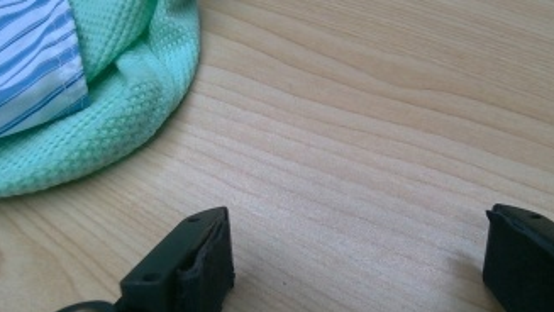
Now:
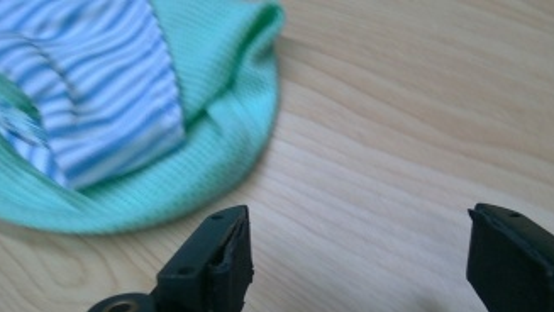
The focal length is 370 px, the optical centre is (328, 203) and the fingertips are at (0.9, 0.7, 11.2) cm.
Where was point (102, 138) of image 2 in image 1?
out of view
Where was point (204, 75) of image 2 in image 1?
[110, 24]
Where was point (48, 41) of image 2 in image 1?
out of view
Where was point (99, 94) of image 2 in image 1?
out of view
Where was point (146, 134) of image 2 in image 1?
[39, 88]
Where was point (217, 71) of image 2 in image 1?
[127, 20]
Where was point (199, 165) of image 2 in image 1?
[106, 123]
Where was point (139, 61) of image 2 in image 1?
[32, 9]
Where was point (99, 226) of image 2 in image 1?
out of view
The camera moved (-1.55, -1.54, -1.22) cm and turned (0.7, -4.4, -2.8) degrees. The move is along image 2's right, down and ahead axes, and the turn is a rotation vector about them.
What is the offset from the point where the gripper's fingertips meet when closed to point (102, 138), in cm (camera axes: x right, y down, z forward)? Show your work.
In image 1: out of view, so can't triangulate
Estimated depth ≈ 14.2 cm
Right of the camera = (x − centre x) × depth ÷ focal length = (102 − 328) × 14.2 ÷ 370 = -8.7 cm
Down from the camera = (y − centre y) × depth ÷ focal length = (138 − 203) × 14.2 ÷ 370 = -2.5 cm
From the fingertips = (right, down, depth) − fingertips = (-8.7, -2.5, 14.2) − (0.9, 0.7, 11.2) = (-9.6, -3.2, 3.0) cm
Is that point where the fingertips would close? no
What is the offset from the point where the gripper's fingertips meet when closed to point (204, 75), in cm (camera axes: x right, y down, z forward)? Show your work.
In image 1: (110, 24)
Lens distortion: small
Without the rotation = (110, 24) rotated by (-0.7, 4.4, 2.8) degrees = (156, 27)
Shift in x = 156 − 204 = -48 px
Pixels from centre = 156 − 328 = -172 px
Depth = (focal length × move right − pixels from centre × move ahead) ÷ shift = (370 × (-1.55) − (-172) × (-1.22)) ÷ (-48) = (-573.5 − 209.84) ÷ (-48) = -783.34 ÷ (-48) = 16.3 cm
Right of the camera = (x − centre x) × depth ÷ focal length = (204 − 328) × 16.3 ÷ 370 = -5.5 cm
Down from the camera = (y − centre y) × depth ÷ focal length = (75 − 203) × 16.3 ÷ 370 = -5.6 cm
From the fingertips = (right, down, depth) − fingertips = (-5.5, -5.6, 16.3) − (0.9, 0.7, 11.2) = (-6.4, -6.3, 5.1) cm
Is that point where the fingertips would close? no
